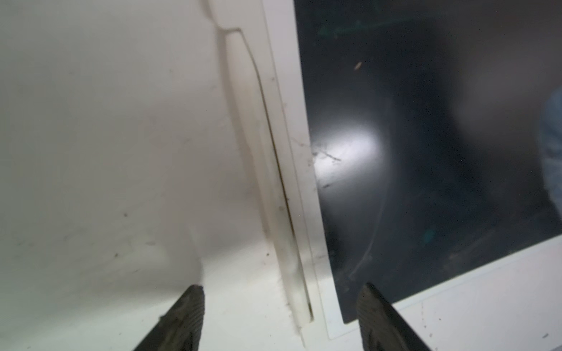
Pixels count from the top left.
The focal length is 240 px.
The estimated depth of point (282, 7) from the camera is 7 cm.
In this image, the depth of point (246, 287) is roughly 11 cm.
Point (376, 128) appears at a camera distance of 9 cm.
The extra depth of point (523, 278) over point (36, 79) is 9 cm.
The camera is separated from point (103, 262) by 9 cm.
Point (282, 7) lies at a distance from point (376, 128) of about 5 cm.
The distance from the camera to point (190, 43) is 7 cm.
